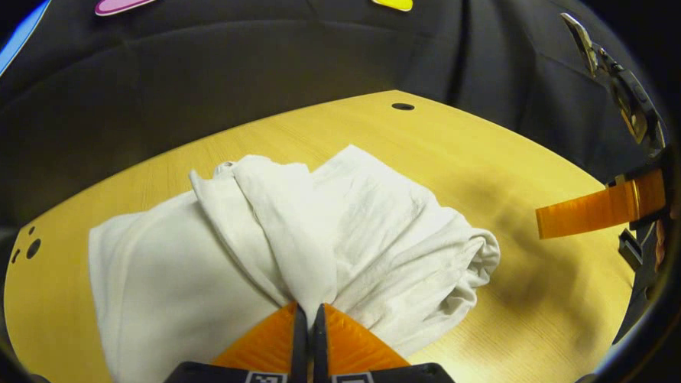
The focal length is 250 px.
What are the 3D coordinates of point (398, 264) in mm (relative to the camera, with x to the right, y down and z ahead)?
(36, 49, 139)

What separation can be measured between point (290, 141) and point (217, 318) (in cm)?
33.4

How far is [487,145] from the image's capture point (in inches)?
16.19

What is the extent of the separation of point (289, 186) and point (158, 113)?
12.94 inches

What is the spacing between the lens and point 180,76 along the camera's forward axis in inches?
11.41

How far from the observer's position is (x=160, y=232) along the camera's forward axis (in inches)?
5.26

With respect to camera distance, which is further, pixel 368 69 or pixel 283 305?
pixel 368 69

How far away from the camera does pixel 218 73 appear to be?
0.330 metres

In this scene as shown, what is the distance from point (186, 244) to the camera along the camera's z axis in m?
0.135

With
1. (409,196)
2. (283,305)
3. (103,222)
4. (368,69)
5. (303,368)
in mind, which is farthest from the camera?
(368,69)

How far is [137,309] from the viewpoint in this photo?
0.338 ft

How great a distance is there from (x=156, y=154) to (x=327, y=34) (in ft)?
1.430

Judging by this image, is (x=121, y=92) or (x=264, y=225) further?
(x=121, y=92)

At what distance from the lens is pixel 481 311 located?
16.2 cm

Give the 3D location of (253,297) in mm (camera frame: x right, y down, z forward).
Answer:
(-52, 74, 129)

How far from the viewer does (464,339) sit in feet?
0.469

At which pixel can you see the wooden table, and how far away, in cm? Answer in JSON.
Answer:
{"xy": [511, 151], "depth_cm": 40.2}

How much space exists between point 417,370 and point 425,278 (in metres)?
0.082
